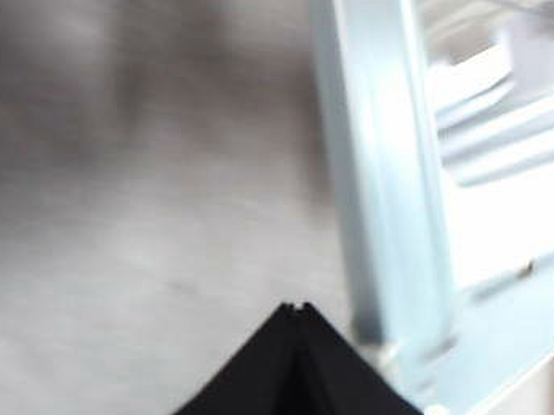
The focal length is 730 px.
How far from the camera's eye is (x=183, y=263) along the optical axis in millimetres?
187

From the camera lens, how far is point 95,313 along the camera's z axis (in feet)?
0.547

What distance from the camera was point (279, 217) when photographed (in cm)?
21.6

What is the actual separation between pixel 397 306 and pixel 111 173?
0.272ft

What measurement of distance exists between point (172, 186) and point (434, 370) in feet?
0.311

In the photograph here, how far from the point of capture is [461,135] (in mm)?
276

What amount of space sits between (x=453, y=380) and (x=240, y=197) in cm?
8.7

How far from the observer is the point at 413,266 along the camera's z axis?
7.91 inches

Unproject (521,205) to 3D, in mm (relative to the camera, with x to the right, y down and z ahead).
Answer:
(102, -1, 301)

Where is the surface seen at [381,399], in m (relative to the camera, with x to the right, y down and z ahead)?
(0.013, 0.025, 0.094)

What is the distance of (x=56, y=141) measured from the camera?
0.502 ft

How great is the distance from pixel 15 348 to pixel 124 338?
0.094ft

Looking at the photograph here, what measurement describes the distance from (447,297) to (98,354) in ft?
0.345

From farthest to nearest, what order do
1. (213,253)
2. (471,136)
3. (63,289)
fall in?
(471,136)
(213,253)
(63,289)

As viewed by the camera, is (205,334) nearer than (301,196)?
Yes

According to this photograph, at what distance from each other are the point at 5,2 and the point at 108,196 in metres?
0.047

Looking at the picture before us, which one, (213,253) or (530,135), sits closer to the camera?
(213,253)

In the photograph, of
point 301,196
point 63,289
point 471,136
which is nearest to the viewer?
point 63,289

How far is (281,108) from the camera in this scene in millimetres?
210

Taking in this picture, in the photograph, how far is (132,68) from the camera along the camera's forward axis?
16.6 centimetres

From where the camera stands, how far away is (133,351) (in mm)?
178

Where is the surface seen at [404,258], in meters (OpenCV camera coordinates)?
(0.035, 0.014, 0.198)
